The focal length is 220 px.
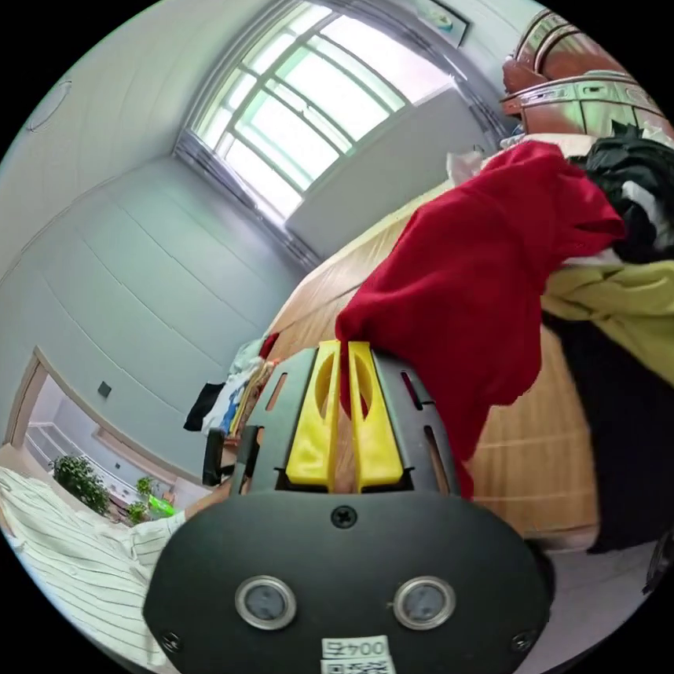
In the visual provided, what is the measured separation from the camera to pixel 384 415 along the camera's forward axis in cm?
7.7

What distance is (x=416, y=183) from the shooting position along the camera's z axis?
1783 millimetres

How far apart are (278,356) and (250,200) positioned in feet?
8.08

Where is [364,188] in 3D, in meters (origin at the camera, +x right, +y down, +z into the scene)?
(0.260, -1.569, 2.022)

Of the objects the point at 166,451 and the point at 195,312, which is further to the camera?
the point at 195,312

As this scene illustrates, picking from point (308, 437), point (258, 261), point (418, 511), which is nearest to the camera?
point (418, 511)

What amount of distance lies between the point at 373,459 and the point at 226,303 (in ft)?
8.07

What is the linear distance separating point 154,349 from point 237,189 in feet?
7.17

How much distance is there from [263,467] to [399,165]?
2.47m

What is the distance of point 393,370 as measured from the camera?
0.09 metres

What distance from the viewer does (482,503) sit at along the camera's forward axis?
6.62 inches

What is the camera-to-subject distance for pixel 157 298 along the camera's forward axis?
1.71 metres

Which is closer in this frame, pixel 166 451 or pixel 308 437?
pixel 308 437

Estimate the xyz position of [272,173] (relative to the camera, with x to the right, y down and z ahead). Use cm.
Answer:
(-82.4, -205.3, 229.2)

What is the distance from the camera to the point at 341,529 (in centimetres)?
3.9

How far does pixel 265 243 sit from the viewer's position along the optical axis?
8.886 feet

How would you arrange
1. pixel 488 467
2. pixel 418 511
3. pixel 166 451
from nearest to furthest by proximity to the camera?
1. pixel 418 511
2. pixel 488 467
3. pixel 166 451

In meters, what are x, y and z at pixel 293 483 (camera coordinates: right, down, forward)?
(-0.014, 0.045, 0.058)

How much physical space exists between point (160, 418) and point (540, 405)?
2255mm

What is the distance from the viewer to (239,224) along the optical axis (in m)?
2.54

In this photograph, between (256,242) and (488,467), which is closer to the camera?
(488,467)

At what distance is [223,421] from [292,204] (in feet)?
8.87

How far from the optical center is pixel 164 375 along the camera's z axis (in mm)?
1591
